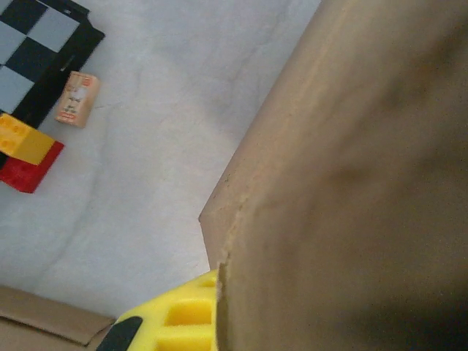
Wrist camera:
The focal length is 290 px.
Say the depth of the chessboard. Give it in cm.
30.1 cm.
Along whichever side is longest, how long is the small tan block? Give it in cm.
6.1 cm.
